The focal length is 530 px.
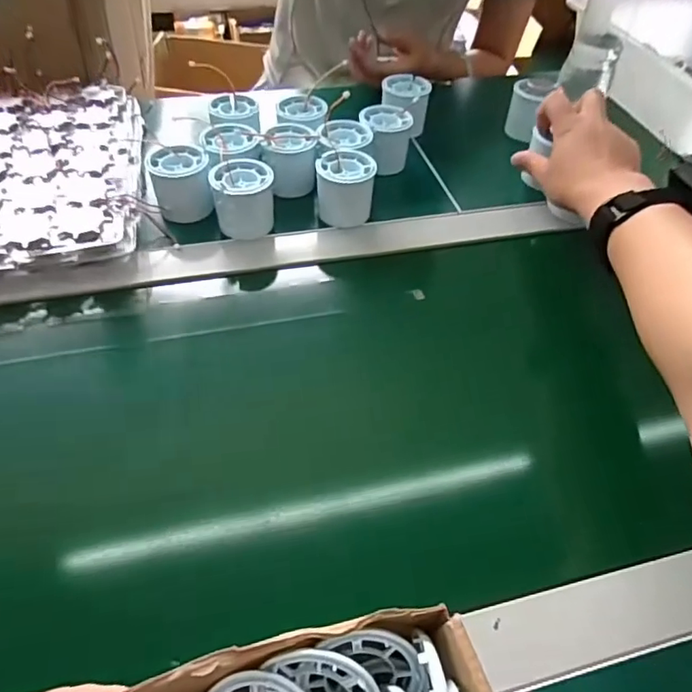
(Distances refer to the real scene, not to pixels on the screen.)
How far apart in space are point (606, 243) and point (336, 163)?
0.244 m

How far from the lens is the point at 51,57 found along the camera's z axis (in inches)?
23.51

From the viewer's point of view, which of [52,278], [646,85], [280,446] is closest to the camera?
[52,278]

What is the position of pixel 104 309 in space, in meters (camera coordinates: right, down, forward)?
(-0.226, -0.034, 0.497)

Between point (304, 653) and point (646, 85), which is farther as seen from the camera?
point (646, 85)

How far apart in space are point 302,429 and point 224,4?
2402mm

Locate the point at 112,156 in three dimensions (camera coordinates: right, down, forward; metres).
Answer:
(-0.221, -0.180, 0.505)

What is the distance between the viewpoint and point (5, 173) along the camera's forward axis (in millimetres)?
471

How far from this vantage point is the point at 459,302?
0.723m

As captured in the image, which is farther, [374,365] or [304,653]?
[374,365]

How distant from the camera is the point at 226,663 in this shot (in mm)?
217

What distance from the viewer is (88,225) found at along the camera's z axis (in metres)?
0.433

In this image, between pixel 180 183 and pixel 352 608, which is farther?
pixel 352 608

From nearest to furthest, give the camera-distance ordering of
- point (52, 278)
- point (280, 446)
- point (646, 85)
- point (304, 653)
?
point (304, 653) → point (52, 278) → point (646, 85) → point (280, 446)

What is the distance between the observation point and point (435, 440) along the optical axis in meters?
0.750

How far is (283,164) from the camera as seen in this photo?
1.703 ft

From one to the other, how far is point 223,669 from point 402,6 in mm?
782

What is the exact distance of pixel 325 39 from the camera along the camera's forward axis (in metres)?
0.770

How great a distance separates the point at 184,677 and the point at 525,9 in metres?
0.897

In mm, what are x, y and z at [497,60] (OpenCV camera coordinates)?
(231, -437, 813)

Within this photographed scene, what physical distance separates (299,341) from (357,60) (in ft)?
1.213

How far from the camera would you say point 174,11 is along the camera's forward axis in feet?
7.794

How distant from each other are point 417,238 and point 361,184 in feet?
0.365
